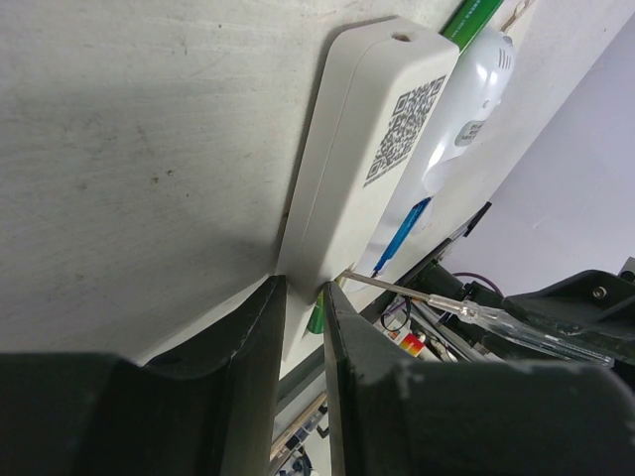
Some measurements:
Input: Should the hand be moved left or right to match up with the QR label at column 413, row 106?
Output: right
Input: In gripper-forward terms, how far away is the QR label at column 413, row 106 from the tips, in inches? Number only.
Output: 0.4
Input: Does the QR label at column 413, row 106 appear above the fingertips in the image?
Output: yes
